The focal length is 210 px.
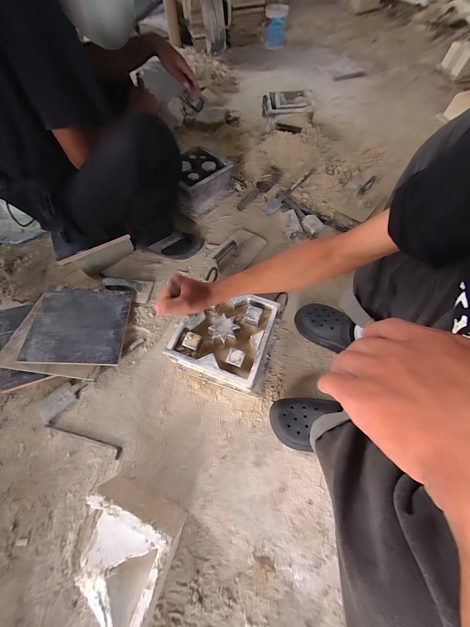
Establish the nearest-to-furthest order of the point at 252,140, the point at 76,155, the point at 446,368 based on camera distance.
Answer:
the point at 446,368 < the point at 76,155 < the point at 252,140

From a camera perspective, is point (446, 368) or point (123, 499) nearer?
point (446, 368)

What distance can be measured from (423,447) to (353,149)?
4.869 feet

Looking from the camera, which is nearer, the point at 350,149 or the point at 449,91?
the point at 350,149

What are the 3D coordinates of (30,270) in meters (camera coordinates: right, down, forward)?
(-0.815, -0.172, 0.840)

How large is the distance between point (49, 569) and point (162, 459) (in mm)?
317

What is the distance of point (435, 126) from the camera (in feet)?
4.09

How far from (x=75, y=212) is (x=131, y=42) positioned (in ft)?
1.72

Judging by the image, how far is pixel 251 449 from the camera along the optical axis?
53.4 centimetres

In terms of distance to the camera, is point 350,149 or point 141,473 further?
point 350,149

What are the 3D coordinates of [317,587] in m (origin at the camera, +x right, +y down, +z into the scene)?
(0.166, 0.553, 0.426)

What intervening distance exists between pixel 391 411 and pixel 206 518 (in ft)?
1.93

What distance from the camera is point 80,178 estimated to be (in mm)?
547

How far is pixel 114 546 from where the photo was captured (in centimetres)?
41.6

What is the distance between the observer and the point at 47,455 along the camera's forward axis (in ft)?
1.83

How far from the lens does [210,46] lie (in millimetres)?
1607

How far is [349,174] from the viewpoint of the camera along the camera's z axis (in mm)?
1003

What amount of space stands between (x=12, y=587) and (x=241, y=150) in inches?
65.09

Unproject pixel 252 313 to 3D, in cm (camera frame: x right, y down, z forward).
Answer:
(4.6, 0.1, 55.3)

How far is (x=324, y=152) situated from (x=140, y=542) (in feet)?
5.04

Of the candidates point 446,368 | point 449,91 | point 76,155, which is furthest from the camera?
point 449,91

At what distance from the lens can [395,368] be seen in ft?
0.38

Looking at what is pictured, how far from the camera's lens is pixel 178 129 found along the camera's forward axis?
1.18 meters
